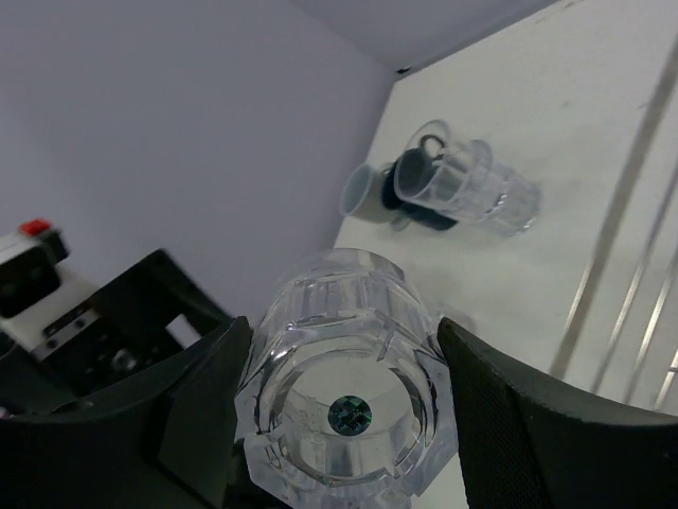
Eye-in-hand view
Input: So is the spot at pixel (263, 139) further from the camera than 2000 millimetres, would you say? Answer in JSON.
Output: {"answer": false}
Input: Find the real distance, not the image one, between the spot at pixel (567, 147) and the spot at pixel (237, 241). [mm] Answer in JSON.
Output: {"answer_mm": 594}
Input: How much deeper does the spot at pixel (320, 73) sit in the image than the spot at pixel (567, 147) in mm? Answer in JSON.
Output: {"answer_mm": 417}
Input: The spot at pixel (593, 112): less than 300 millimetres from camera? Answer in JSON.
Output: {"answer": false}
Input: How far into the scene is the spot at pixel (494, 433), counting from the camera in mm? Answer in JSON.
Output: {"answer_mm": 85}
Input: Is the camera more than 530 millimetres away from the spot at pixel (264, 260)? Answer in JSON.
Output: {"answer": true}
Input: Give the depth of the spot at pixel (237, 241) relative to the camera. [mm] Answer in JSON.
Output: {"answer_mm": 818}
Input: Any idea how far the spot at pixel (264, 260) is from the spot at pixel (593, 112) in mm? Answer in JSON.
Output: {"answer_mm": 614}
